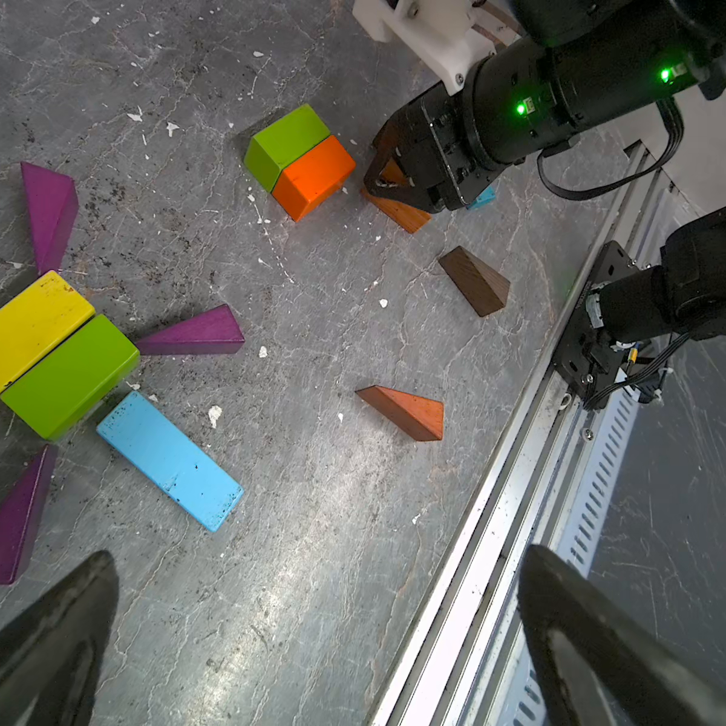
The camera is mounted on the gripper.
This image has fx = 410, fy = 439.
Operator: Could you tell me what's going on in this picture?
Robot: A black robot arm reaches down among colourful blocks scattered on a grey, marble-patterned surface beside a metal rail.
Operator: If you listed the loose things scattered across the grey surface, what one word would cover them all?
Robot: Blocks
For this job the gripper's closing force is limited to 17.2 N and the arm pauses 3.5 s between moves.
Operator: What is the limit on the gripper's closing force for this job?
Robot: The gripper's closing force is limited to 17.2 N.
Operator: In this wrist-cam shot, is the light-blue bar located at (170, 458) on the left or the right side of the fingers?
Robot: Left
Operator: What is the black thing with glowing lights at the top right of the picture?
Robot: A robot arm with a gripper
